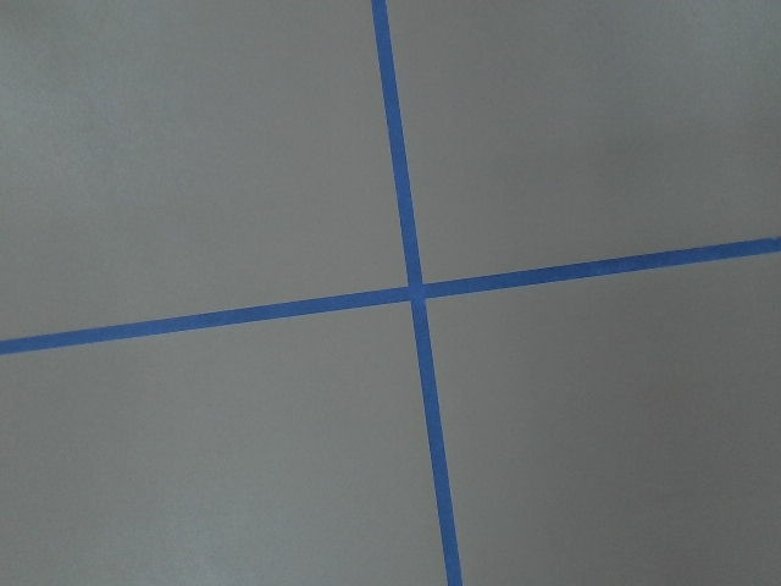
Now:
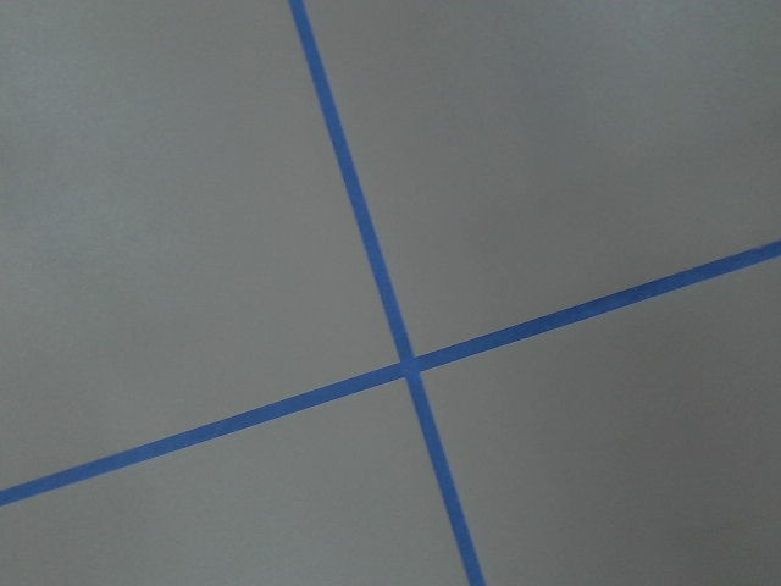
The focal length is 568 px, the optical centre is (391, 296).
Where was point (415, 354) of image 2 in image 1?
[424, 281]
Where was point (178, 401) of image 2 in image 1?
[192, 285]
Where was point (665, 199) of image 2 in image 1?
[694, 174]
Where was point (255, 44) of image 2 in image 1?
out of view
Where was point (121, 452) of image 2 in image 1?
[131, 323]
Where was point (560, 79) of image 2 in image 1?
[617, 37]
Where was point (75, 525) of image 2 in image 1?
[78, 383]
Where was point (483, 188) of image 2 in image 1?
[520, 132]
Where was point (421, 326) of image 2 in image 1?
[435, 255]
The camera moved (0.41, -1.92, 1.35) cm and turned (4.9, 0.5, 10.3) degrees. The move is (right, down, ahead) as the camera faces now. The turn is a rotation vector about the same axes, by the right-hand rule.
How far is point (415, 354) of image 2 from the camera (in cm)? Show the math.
In image 1: (424, 281)
Lens distortion: small
Corrected for the turn = (424, 281) rotated by (-4.9, -0.5, -10.3) degrees = (420, 324)
Parallax in y = 324 - 354 = -30 px
Pixels from centre = 324 - 296 = 28 px
Depth = (focal length · move down - pixels from centre · move ahead) / parallax = (568 · (-1.92) - 28 · 1.35) / (-30) = (-1090.56 - 37.8) / (-30) = -1128.36 / (-30) = 37.6 cm
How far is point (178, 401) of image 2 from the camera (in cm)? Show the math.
In image 1: (192, 285)
Lens distortion: small
Corrected for the turn = (192, 285) rotated by (-4.9, -0.5, -10.3) degrees = (191, 370)
Parallax in y = 370 - 401 = -31 px
Pixels from centre = 370 - 296 = 74 px
Depth = (focal length · move down - pixels from centre · move ahead) / parallax = (568 · (-1.92) - 74 · 1.35) / (-31) = (-1090.56 - 99.9) / (-31) = -1190.46 / (-31) = 38.4 cm
